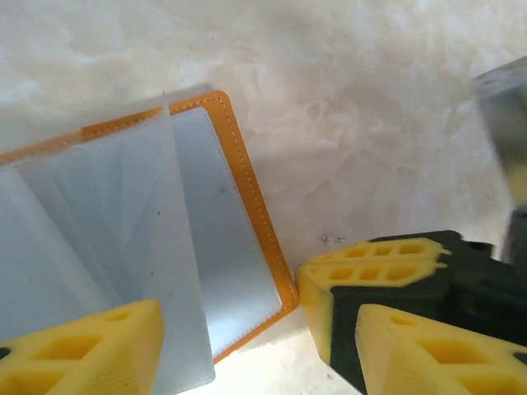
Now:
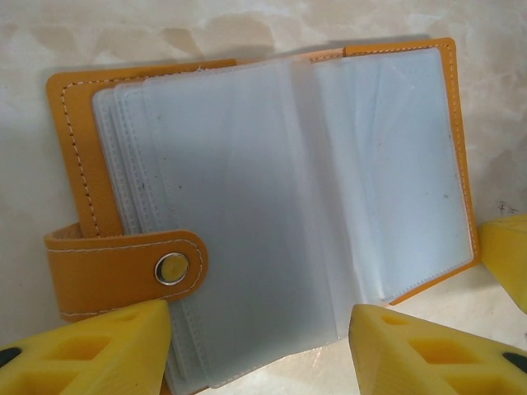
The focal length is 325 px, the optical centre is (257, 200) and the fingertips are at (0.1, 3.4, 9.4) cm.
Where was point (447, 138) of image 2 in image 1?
[233, 194]
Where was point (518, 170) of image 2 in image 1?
[340, 198]
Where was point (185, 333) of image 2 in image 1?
out of view
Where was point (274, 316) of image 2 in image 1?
out of view
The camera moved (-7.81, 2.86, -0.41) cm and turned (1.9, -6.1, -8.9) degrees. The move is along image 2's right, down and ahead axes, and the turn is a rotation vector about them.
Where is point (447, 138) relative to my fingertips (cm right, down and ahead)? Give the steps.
Same point in image 1: (233, 194)
Lens distortion: small
With the camera's turn undone = (233, 194) rotated by (-1.9, 6.1, 8.9) degrees = (268, 204)
Parallax in x = 268 - 447 = -179 px
Pixels from centre = 268 - 257 = 11 px
Depth = (focal length * move right - pixels from centre * move ahead) / parallax = (325 * (-7.81) - 11 * (-0.41)) / (-179) = (-2538.25 - (-4.51)) / (-179) = -2533.74 / (-179) = 14.2 cm
Right of the camera = (x - centre x) * depth / focal length = (447 - 257) * 14.2 / 325 = 8.3 cm
Down from the camera = (y - centre y) * depth / focal length = (138 - 200) * 14.2 / 325 = -2.7 cm
From the fingertips = (right, down, depth) - fingertips = (8.3, -2.7, 14.2) - (0.1, 3.4, 9.4) = (8.2, -6.1, 4.8) cm
If I closed now, would that point be between the fingertips? no
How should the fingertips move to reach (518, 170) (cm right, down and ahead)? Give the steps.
Same point in image 1: (340, 198)
Lens distortion: small
With the camera's turn undone = (340, 198) rotated by (-1.9, 6.1, 8.9) degrees = (376, 225)
Parallax in x = 376 - 518 = -142 px
Pixels from centre = 376 - 257 = 119 px
Depth = (focal length * move right - pixels from centre * move ahead) / parallax = (325 * (-7.81) - 119 * (-0.41)) / (-142) = (-2538.25 - (-48.79)) / (-142) = -2489.46 / (-142) = 17.5 cm
Right of the camera = (x - centre x) * depth / focal length = (518 - 257) * 17.5 / 325 = 14.1 cm
Down from the camera = (y - centre y) * depth / focal length = (170 - 200) * 17.5 / 325 = -1.6 cm
From the fingertips = (right, down, depth) - fingertips = (14.1, -1.6, 17.5) - (0.1, 3.4, 9.4) = (14.0, -5.0, 8.1) cm
If I closed now, would that point be between the fingertips? no
